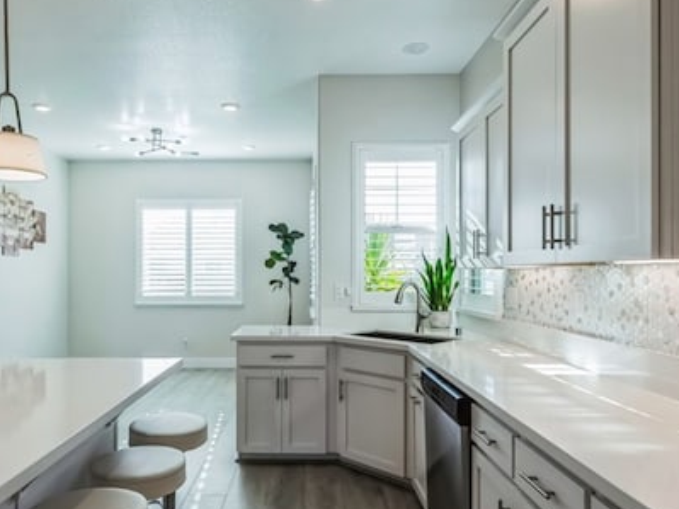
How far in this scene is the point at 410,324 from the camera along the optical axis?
3996 mm

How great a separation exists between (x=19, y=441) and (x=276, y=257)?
17.8 ft

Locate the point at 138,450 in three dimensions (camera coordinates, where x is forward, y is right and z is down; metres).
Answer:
(1.95, -0.80, 0.78)

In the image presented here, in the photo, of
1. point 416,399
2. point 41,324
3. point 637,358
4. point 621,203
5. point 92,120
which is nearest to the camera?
point 621,203

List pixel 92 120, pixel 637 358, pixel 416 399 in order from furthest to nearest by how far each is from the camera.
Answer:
pixel 92 120
pixel 416 399
pixel 637 358

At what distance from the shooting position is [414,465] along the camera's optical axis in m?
3.02

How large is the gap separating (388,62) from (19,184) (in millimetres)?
4334

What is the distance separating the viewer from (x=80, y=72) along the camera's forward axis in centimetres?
378

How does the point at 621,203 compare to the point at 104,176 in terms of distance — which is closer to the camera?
the point at 621,203

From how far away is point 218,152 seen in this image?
651 centimetres

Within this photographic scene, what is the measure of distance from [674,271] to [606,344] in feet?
1.41

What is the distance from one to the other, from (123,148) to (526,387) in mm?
5810

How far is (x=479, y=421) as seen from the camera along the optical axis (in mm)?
1910

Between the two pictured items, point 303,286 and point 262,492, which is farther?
point 303,286

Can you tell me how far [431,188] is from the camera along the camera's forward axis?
4.05m

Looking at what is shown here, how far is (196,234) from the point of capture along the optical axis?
696cm

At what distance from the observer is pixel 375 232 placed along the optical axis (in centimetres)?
402

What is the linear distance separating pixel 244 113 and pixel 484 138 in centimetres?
275

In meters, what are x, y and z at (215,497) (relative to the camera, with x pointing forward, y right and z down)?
(2.97, -0.75, 1.45)

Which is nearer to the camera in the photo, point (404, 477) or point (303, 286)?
point (404, 477)

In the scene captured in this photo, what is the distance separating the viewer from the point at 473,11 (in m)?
3.06

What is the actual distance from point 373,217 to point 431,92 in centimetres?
106

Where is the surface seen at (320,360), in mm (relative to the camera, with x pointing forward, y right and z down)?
(3532, -141, 734)
